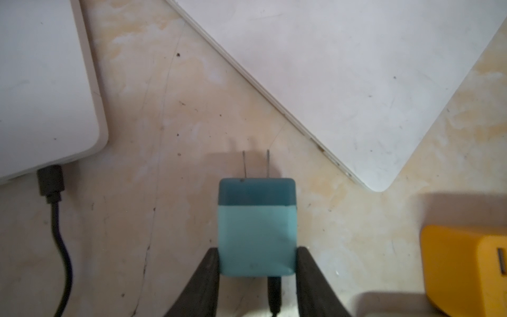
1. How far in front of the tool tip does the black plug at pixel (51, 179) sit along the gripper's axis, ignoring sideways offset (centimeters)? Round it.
2 cm
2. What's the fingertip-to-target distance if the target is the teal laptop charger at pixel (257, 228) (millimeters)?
19 mm
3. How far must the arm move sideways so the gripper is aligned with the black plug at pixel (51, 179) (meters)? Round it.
0.11 m left
